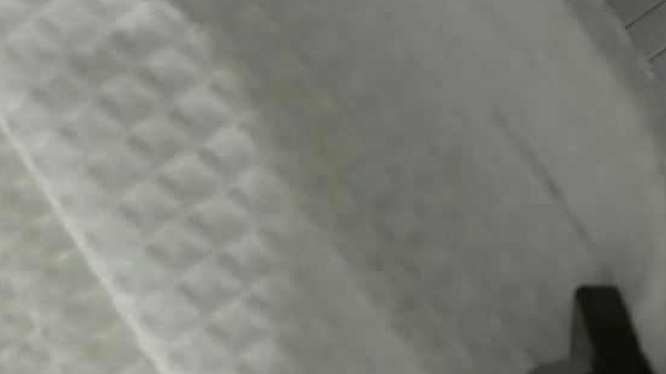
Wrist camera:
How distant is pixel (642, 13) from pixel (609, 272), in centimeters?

156.9cm.

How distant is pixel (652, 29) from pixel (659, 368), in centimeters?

160.0cm.

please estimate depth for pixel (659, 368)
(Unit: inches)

5.1in.

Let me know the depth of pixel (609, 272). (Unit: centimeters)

17.3cm.

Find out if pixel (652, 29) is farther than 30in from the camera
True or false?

True.

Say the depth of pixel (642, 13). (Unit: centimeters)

161.1cm.

